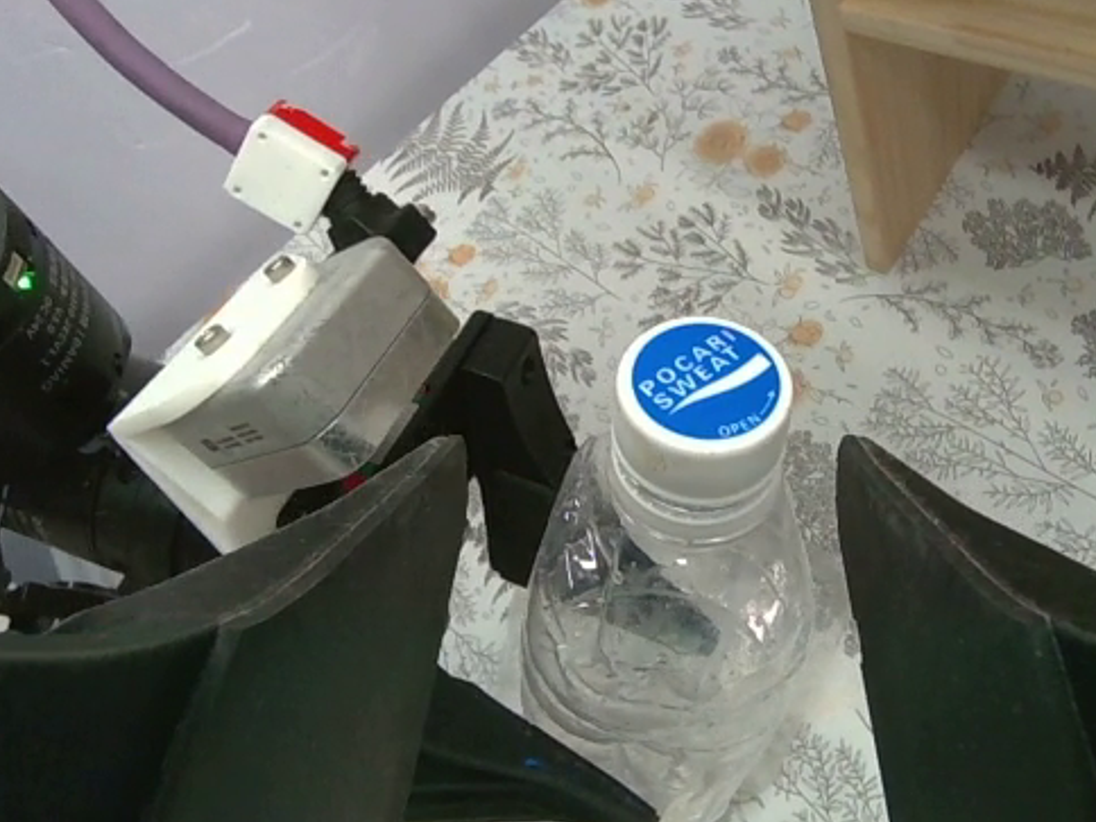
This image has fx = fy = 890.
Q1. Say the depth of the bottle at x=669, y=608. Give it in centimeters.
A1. Its depth is about 17.3 cm.

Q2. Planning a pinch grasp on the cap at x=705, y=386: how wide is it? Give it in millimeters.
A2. Around 28 mm, I'd say.

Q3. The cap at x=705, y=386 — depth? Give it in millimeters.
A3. The camera is 146 mm from the cap at x=705, y=386.

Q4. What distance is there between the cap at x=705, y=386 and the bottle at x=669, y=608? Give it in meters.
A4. I'd say 0.053 m.

